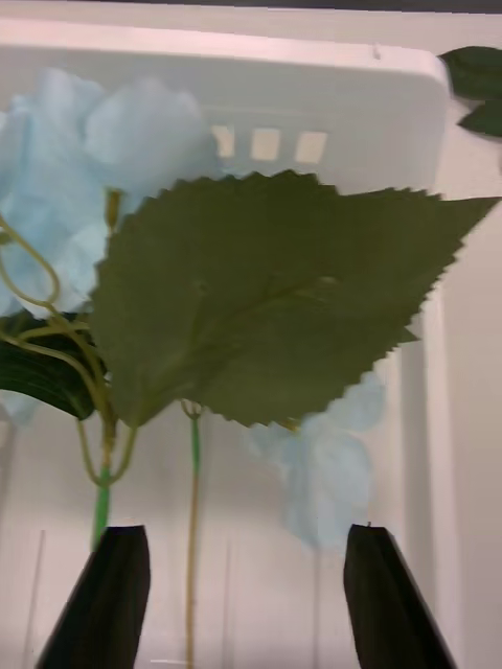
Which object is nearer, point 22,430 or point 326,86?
point 326,86

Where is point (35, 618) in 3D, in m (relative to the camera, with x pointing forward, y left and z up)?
(0.230, 0.121, -0.161)

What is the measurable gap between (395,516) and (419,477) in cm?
3.2

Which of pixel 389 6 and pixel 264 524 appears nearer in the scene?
pixel 264 524

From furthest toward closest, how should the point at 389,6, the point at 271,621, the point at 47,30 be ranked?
the point at 389,6, the point at 271,621, the point at 47,30

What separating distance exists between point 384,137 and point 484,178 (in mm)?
144

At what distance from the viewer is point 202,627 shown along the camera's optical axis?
232mm

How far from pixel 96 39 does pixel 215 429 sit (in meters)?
0.214

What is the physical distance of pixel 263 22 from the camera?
34.0cm

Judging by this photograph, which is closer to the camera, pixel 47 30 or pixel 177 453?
pixel 47 30

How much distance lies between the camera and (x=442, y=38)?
1.127ft

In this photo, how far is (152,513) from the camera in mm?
245

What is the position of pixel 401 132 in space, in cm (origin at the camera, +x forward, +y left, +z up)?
(21.6, -8.1, 10.8)

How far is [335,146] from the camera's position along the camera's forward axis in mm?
229

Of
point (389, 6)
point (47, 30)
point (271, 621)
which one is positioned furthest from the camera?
point (389, 6)

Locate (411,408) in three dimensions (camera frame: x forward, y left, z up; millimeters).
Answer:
(250, -100, -45)

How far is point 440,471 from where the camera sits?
223mm

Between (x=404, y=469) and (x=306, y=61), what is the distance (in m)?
0.229

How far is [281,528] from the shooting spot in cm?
24.5

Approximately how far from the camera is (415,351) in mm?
251

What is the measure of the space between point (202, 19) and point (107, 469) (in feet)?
1.182

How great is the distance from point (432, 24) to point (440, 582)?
0.422 meters

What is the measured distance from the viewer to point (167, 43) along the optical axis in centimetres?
18.6
